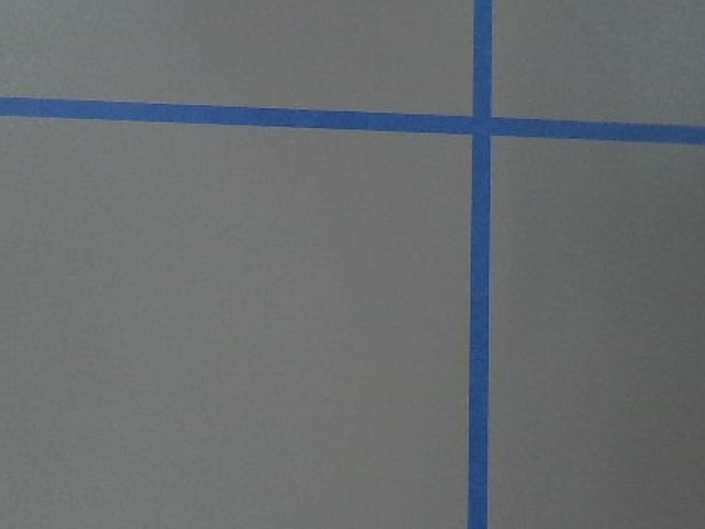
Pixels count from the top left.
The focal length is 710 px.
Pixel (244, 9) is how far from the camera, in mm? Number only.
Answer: 387
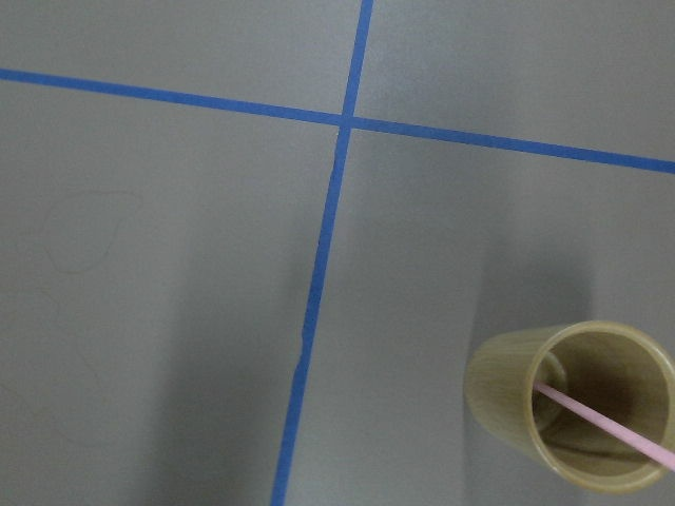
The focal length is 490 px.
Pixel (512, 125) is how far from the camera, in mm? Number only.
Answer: 407
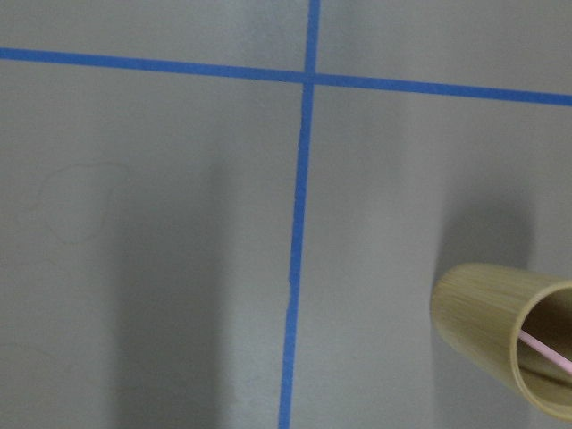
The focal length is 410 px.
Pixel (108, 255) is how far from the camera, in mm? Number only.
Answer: 364
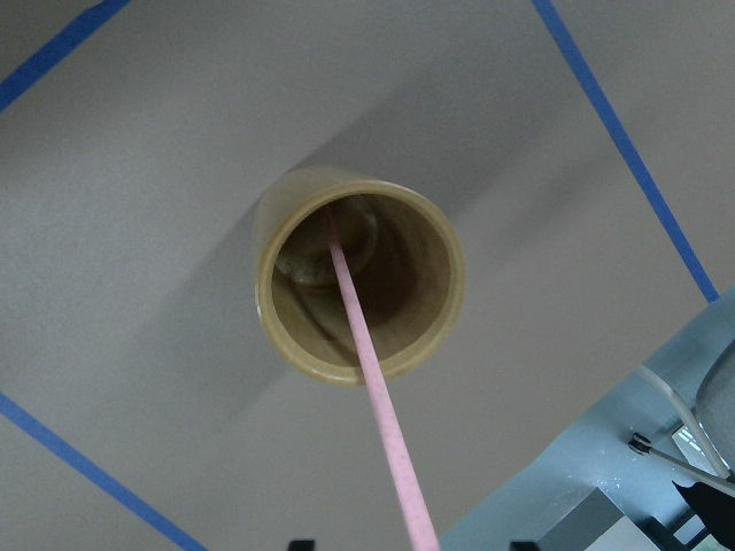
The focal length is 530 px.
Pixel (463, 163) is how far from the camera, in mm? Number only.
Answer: 334
